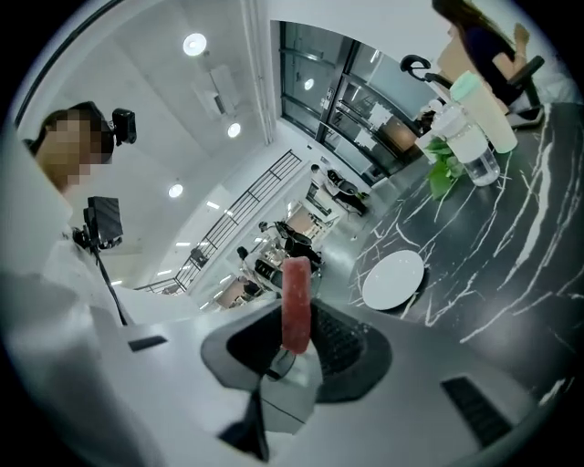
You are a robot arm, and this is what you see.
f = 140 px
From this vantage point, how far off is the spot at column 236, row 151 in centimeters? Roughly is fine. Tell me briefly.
Its depth is about 471 cm.

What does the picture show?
A fisheye view from a gripper holding a reddish, sausage-like object near a black marble-patterned table with a white plate, bottles and a green plant, with people in a bright room behind.

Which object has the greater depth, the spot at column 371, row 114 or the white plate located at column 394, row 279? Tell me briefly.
The spot at column 371, row 114 lies farther out.

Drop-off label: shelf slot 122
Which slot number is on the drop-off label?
The drop-off label says slot 122.

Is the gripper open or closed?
Closed around an object

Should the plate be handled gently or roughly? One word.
Gently

